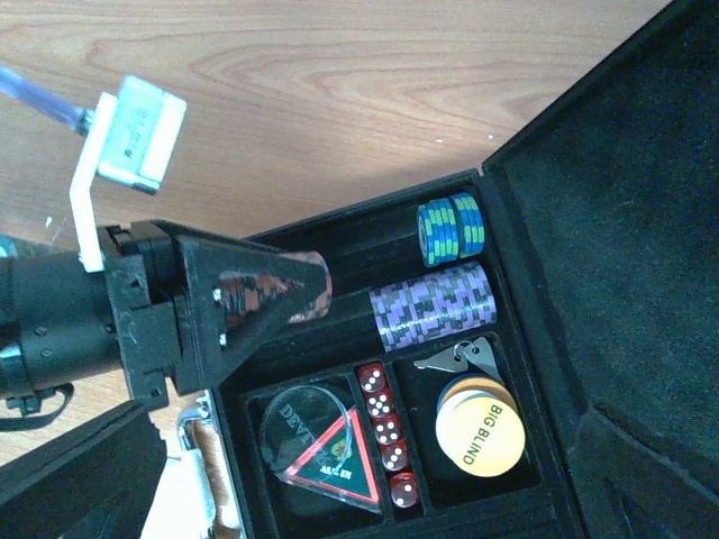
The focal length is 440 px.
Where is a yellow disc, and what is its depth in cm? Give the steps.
Position in the image: (485, 438)
Opposite edges: (445, 436), (525, 436)
Apparent span = 525 - 445 = 80 px
Physical span ≈ 4.7 cm
Depth = focal length × physical span / apparent span = 440 × 4.7 / 80 = 25.9 cm
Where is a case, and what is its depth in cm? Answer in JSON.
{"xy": [598, 199], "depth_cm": 20.7}
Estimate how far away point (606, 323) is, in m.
0.22
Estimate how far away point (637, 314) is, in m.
0.20
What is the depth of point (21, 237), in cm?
34.2
